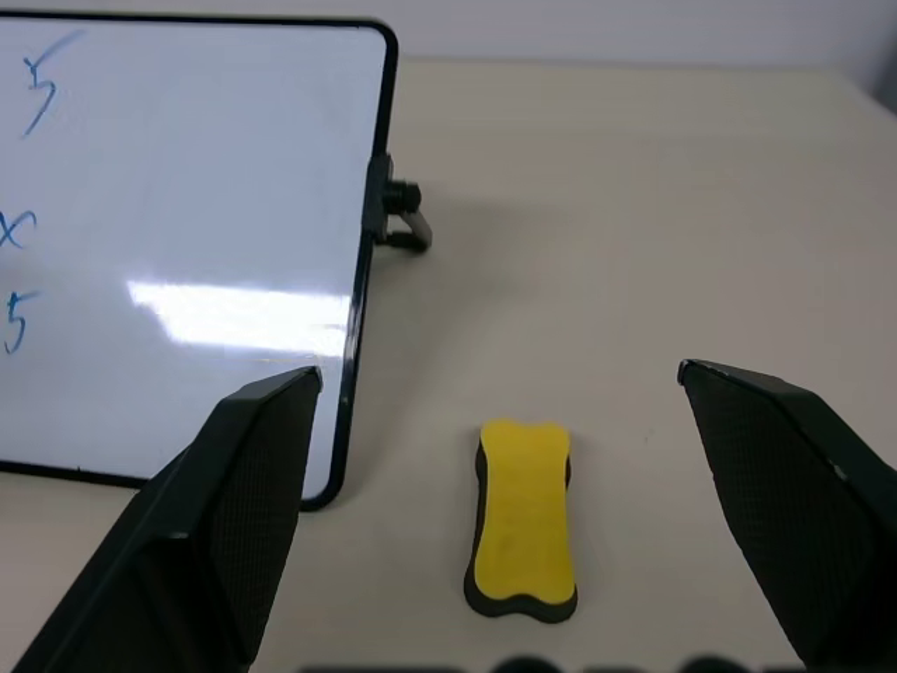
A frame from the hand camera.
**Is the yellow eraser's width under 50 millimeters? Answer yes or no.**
yes

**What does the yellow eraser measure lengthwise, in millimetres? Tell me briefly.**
Approximately 71 millimeters.

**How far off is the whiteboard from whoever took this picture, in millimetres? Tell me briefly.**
Approximately 238 millimeters.

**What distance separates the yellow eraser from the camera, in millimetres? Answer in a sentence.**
It's about 190 millimeters away.

